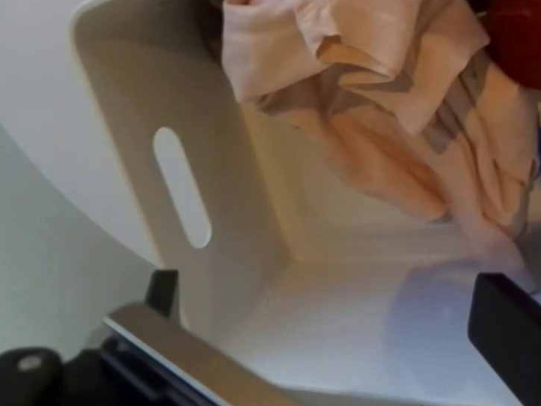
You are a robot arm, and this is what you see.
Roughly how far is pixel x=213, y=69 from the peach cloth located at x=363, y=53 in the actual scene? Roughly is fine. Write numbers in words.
Two hundred six millimetres
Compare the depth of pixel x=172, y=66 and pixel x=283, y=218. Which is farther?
Pixel x=283, y=218
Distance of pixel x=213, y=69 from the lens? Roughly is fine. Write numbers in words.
Four hundred sixty-one millimetres
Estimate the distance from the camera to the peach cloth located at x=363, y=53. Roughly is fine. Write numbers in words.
Two hundred eighty-two millimetres
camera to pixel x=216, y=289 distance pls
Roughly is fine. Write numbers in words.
Four hundred forty-five millimetres
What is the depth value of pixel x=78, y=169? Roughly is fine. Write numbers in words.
Six hundred eleven millimetres
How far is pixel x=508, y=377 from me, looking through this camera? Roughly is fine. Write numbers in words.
One hundred forty-seven millimetres
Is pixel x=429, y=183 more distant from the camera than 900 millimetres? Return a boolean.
False
